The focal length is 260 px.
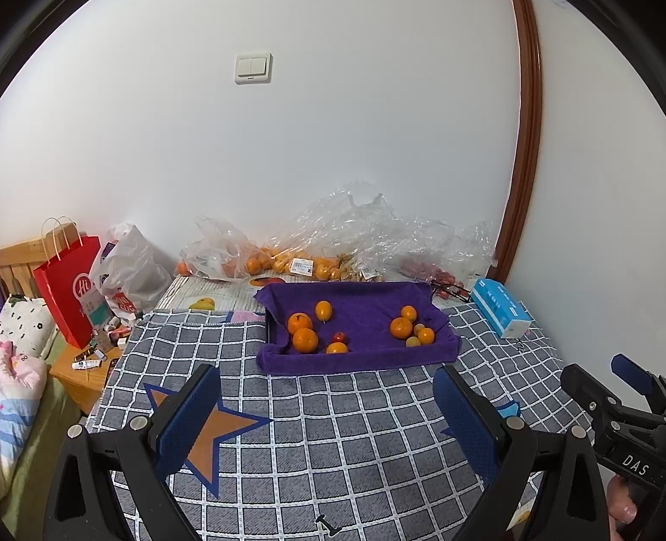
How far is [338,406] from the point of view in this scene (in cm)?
32.6

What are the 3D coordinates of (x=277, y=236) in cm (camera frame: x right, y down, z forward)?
(-14.0, -8.7, 65.6)

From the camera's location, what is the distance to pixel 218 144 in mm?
562

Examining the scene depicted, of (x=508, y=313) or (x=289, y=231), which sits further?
(x=289, y=231)

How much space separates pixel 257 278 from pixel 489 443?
60.1 cm

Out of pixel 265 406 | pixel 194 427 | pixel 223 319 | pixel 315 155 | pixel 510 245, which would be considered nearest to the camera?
pixel 194 427

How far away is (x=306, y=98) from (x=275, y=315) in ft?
1.671

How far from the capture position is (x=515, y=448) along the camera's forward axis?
0.049 m

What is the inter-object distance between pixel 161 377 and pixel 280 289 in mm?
288

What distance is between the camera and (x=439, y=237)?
0.529 metres

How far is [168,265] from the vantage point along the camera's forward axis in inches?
27.07

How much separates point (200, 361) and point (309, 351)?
0.178 m

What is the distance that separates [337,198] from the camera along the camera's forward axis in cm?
58.0

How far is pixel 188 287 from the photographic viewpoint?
54.4 cm

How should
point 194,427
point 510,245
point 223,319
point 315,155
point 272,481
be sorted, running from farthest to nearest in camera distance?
point 510,245
point 315,155
point 223,319
point 272,481
point 194,427

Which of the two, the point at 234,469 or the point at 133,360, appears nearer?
the point at 234,469

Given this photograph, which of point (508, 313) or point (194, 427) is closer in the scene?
point (194, 427)

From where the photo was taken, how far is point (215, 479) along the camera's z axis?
20.6 centimetres

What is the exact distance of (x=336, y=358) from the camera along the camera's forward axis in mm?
374

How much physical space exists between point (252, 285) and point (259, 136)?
1.197 ft

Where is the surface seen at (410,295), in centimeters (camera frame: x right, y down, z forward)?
(17.2, 5.5, 56.6)

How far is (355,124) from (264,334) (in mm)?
526

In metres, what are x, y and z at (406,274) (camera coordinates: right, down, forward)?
(0.181, 0.008, 0.630)
